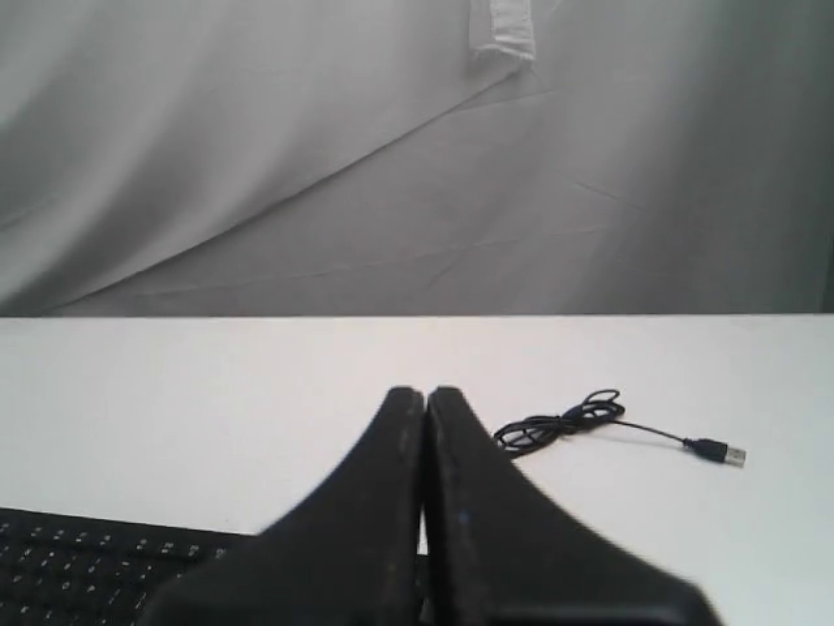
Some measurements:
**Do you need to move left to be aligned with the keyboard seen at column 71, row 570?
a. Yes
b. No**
a. Yes

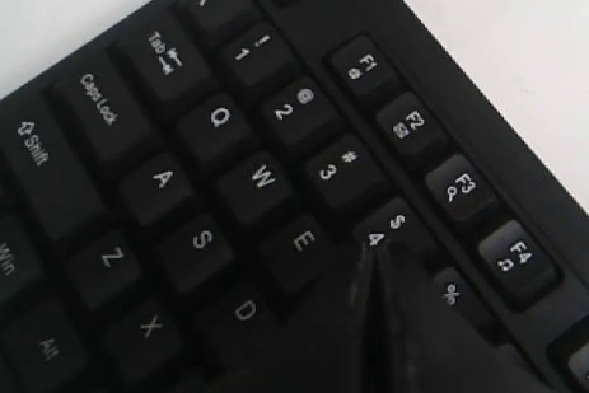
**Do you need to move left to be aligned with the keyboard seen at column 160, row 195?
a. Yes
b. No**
a. Yes

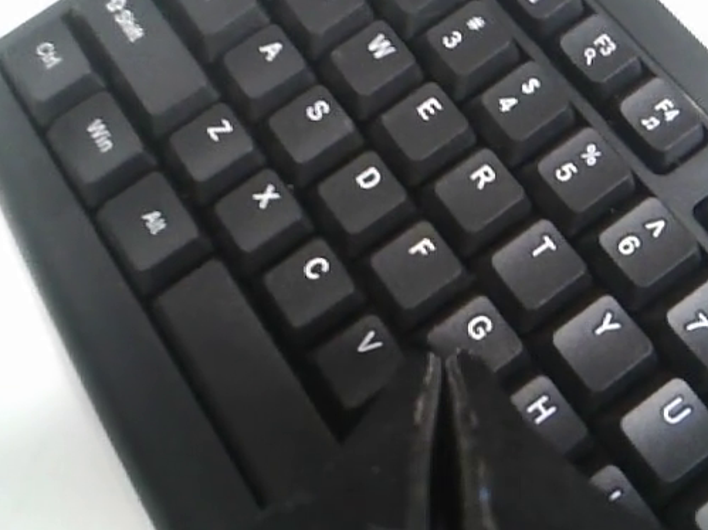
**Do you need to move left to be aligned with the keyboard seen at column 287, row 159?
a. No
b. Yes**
b. Yes

